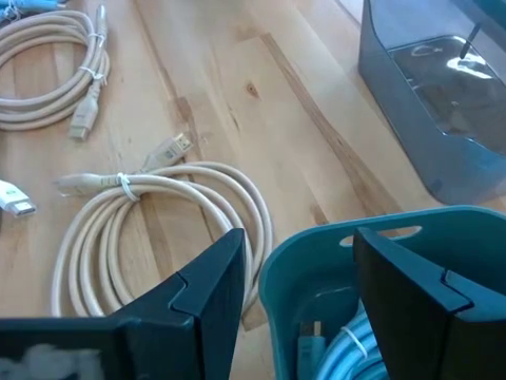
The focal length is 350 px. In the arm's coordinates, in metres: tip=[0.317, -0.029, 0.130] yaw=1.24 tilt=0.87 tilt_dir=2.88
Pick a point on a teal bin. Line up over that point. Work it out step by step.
Teal bin: at (466, 243)
Spot straight below the gripper: (307, 317)
Gap right in the picture ≈ 0.096 m
Gap up in the picture ≈ 0.035 m
Picture right, in the arm's axes = (cos(yaw), sin(yaw)) = (cos(1.24), sin(1.24)) = (0.325, 0.946)
Picture up, in the arm's axes = (-sin(yaw), cos(yaw)) = (-0.946, 0.325)
Move = gap right × picture right + gap up × picture up = 0.096 × (0.325, 0.946) + 0.035 × (-0.946, 0.325) = (-0.002, 0.102) m
New position = tip + move = (0.317, -0.029) + (-0.002, 0.102) = (0.315, 0.073) m
Length of the move = √((-0.002)² + 0.102²) = 0.102 m
Lined up before moving (within 0.02 m)? 0.102 ≥ 0.02, so no
